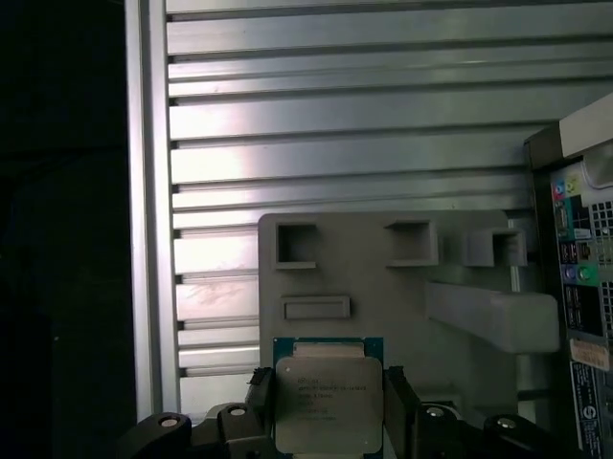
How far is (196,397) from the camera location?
322mm

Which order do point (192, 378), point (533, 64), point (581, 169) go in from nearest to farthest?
point (581, 169), point (192, 378), point (533, 64)

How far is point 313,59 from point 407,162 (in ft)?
0.414

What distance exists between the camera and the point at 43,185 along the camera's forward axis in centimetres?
114.6

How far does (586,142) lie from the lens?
26.0 centimetres

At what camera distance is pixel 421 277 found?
0.325m

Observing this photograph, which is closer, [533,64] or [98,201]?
[533,64]

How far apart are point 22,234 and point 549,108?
1.350 meters

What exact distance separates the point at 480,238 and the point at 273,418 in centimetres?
22.5

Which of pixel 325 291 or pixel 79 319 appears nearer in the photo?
pixel 325 291

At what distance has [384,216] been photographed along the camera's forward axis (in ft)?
1.078

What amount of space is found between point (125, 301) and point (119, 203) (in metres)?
0.299

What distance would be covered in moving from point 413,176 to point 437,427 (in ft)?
0.869

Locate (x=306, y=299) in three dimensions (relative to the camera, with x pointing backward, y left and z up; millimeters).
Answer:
(-311, -1, -53)

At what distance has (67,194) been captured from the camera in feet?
3.757

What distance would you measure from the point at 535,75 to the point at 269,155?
255mm

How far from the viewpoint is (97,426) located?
111.7cm

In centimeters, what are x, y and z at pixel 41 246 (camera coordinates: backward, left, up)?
(-114.1, 80.1, -3.5)

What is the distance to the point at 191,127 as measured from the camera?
0.338 meters

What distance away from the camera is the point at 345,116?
340 mm

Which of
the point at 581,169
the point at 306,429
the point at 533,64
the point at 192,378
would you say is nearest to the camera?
the point at 306,429

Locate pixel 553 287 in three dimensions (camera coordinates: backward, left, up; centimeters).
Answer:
(-31.5, -20.8, -4.4)

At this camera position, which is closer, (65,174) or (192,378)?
(192,378)
